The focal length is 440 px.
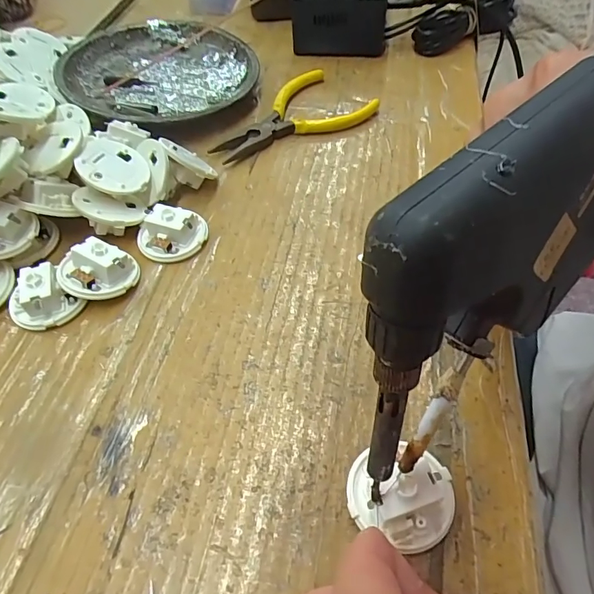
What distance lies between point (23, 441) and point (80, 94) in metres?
0.25

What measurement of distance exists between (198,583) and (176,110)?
0.29 metres

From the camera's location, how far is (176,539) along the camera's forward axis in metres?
0.16

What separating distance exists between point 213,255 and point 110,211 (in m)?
0.06

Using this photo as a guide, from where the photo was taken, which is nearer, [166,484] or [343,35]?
[166,484]

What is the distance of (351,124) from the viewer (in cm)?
31.0

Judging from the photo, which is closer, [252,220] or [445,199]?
[445,199]

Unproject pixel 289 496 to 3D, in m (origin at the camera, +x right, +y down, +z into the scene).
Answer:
(-0.003, 0.077, 0.170)

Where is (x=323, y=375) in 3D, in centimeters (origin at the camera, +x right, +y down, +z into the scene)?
(1.2, 3.6, 20.0)

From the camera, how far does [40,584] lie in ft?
0.50

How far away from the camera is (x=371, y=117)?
0.32 m

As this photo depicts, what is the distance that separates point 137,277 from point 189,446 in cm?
9.6

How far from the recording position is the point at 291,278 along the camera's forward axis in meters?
0.23

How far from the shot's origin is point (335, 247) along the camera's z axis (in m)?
0.25

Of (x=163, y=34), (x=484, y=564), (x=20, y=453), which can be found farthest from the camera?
(x=163, y=34)

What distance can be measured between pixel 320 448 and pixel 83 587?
9.6 centimetres

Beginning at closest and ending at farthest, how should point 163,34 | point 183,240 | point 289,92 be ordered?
point 183,240
point 289,92
point 163,34

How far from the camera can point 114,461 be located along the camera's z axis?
17.8 cm

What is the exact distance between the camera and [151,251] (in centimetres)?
24.1

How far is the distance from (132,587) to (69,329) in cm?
11.9

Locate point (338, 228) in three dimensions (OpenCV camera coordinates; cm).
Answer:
(2.4, -4.0, 25.5)

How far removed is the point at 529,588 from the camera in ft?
0.50
